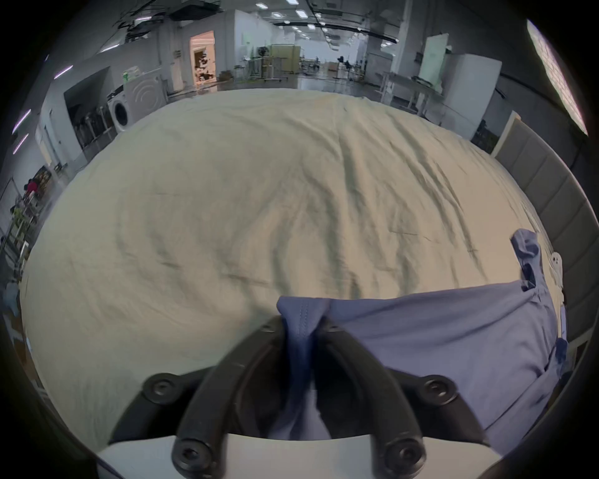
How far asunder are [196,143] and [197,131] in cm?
7.5

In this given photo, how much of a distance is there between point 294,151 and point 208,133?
0.640 ft

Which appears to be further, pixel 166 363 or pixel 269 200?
pixel 269 200

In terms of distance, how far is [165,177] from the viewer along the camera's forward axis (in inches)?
7.64

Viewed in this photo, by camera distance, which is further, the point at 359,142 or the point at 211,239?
the point at 359,142

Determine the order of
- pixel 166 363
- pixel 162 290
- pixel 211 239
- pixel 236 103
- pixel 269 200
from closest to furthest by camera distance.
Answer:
pixel 166 363
pixel 162 290
pixel 211 239
pixel 269 200
pixel 236 103

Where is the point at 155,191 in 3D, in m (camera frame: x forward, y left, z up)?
(0.178, 0.191, 0.065)

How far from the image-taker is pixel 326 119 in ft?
1.08

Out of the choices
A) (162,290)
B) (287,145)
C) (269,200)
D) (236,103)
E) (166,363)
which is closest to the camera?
(166,363)

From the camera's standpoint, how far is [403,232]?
0.536 feet

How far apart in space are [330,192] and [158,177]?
0.798 ft

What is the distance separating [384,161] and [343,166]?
0.08 m

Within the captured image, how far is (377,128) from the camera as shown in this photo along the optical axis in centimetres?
33.1

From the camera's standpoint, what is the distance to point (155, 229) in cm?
14.5

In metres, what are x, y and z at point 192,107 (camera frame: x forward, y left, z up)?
(0.444, 0.388, 0.478)

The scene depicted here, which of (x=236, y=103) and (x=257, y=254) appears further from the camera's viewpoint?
(x=236, y=103)

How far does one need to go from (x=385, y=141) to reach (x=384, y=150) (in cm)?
5.3

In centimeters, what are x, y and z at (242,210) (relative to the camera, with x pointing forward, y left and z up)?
(16.3, 5.4, 2.9)

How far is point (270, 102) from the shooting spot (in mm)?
409

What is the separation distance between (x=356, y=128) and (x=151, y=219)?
1.266 ft

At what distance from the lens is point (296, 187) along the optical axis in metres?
0.18

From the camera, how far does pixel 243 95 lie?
49.6 cm

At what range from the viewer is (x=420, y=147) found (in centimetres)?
30.8
